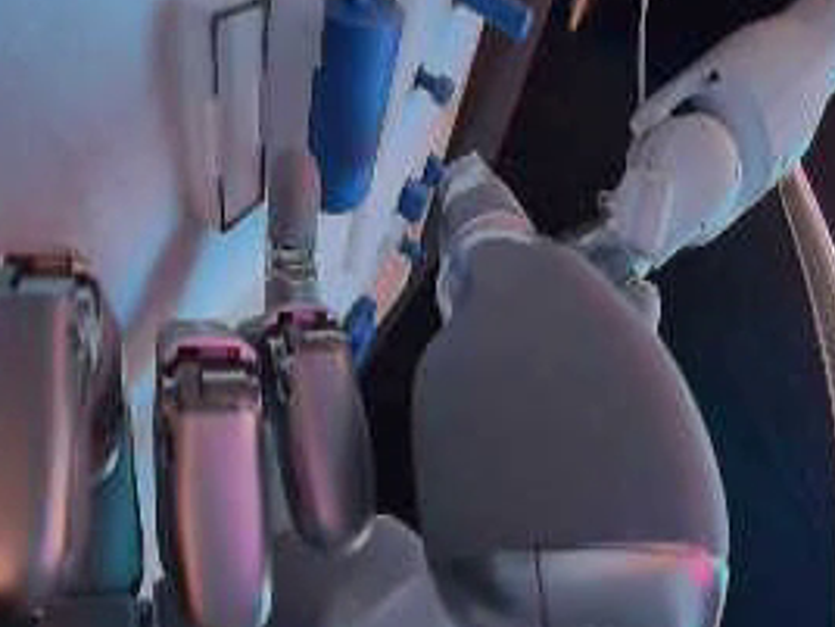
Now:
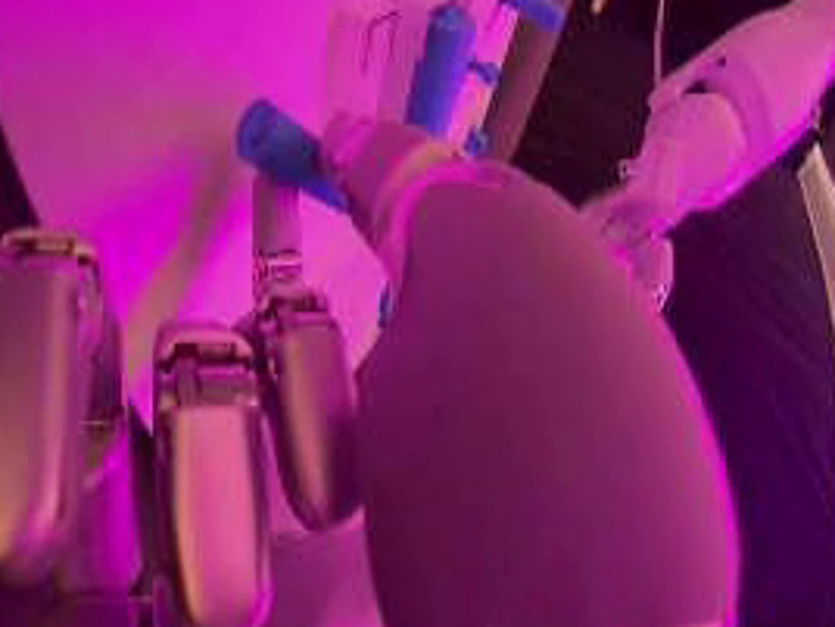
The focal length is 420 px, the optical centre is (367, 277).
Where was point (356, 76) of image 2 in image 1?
[208, 95]
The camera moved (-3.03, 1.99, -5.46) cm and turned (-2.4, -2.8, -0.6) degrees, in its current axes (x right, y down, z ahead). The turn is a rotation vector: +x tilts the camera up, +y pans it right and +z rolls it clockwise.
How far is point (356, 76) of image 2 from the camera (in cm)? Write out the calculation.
Same point in image 1: (208, 95)
Lens distortion: too large to triangulate
Estimated depth ≈ 15.1 cm
